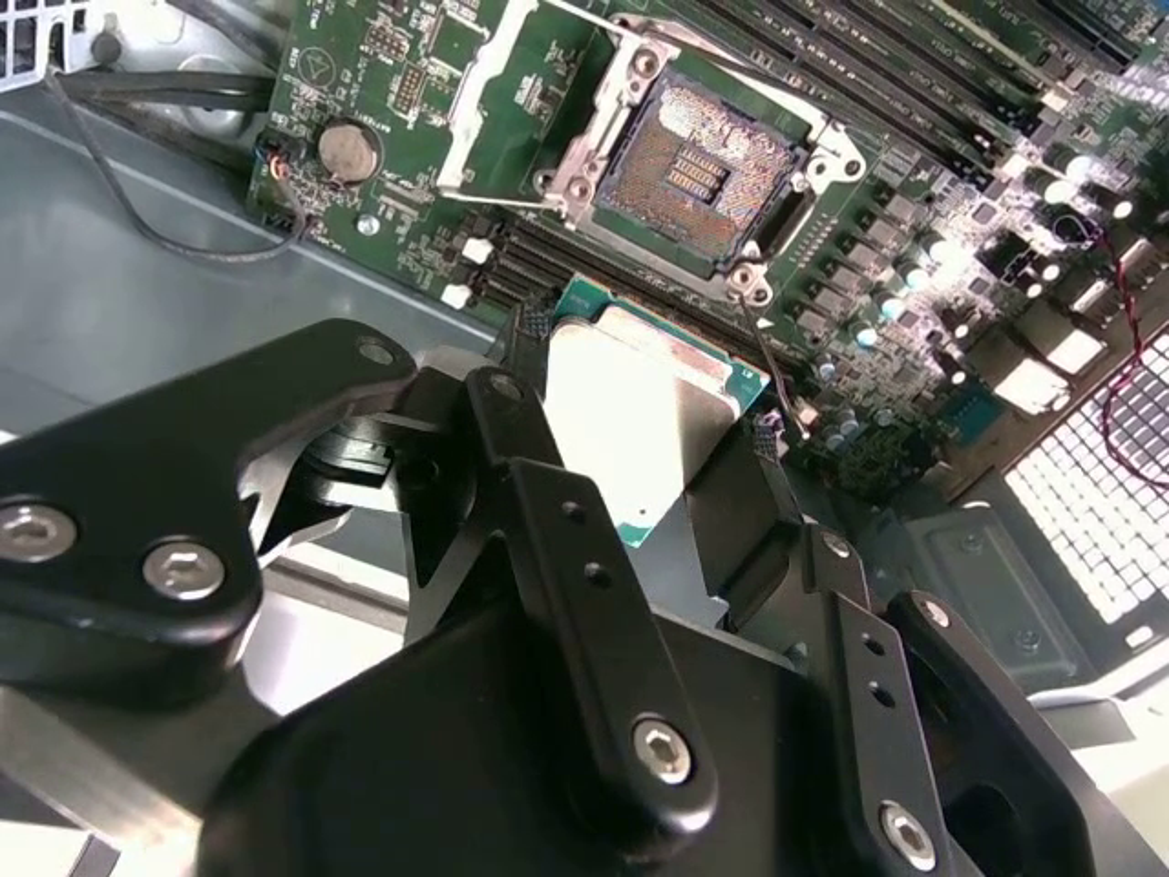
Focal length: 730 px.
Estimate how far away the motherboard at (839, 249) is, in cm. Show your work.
Actual size ≈ 30.1 cm
Edge pixels: (331, 249), (1155, 249)
Size in the image = 1155 − 331 = 824 px
Distance from the camera = focal length × actual size / size in the image = 730 × 30.1 / 824 = 26.7 cm
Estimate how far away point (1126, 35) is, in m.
0.228
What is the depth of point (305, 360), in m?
0.100
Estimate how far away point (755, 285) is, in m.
0.279
